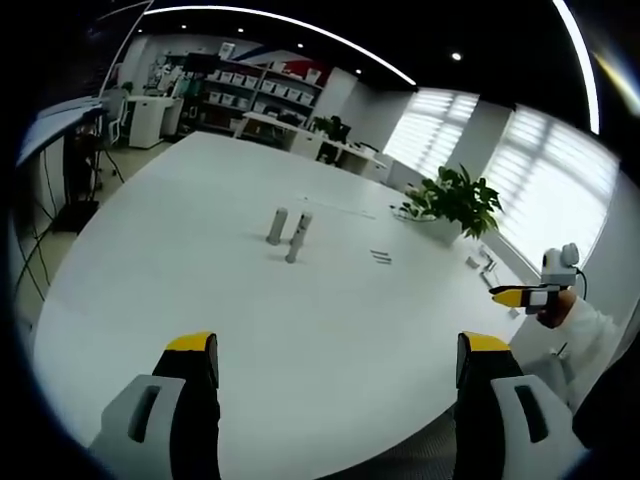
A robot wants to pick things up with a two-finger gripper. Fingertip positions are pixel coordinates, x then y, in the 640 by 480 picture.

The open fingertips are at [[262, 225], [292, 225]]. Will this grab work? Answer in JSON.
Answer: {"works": true}

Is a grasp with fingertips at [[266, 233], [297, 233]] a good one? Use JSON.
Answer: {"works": false, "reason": "misses"}

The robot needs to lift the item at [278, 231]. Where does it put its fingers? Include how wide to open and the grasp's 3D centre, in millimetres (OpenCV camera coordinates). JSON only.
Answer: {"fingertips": [[263, 224], [291, 226]], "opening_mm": 54, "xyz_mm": [-96, -32, 353]}

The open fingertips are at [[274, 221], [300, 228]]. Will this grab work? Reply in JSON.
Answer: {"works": false, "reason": "finger_hits_object"}

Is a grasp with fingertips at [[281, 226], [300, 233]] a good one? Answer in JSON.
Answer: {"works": false, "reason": "slips"}

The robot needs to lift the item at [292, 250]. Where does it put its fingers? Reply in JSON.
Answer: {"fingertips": [[288, 231], [308, 239]]}

